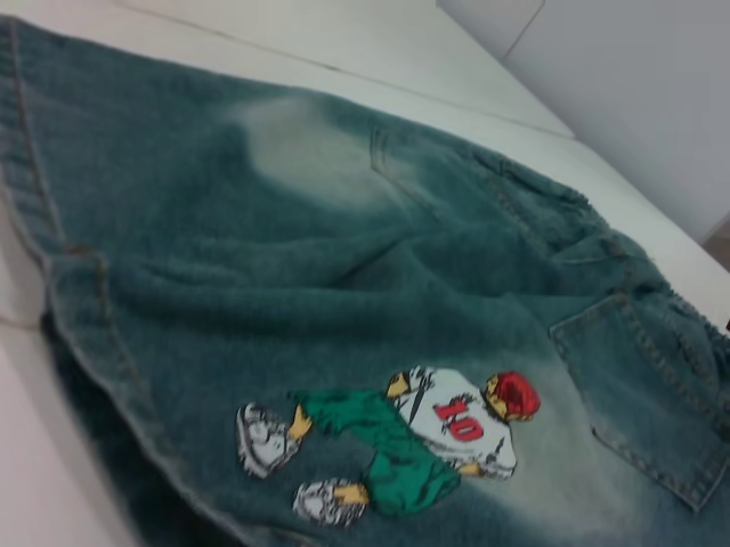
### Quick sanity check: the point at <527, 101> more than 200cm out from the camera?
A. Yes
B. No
B. No

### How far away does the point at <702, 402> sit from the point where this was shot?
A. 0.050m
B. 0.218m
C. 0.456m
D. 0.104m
C. 0.456m

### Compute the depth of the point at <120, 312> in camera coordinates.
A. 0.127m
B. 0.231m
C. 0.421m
B. 0.231m

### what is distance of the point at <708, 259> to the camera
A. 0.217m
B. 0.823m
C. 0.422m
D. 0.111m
B. 0.823m

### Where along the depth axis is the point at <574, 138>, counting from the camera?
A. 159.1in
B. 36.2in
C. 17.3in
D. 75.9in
B. 36.2in

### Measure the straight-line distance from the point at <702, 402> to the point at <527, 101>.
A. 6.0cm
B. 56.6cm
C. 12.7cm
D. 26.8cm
B. 56.6cm

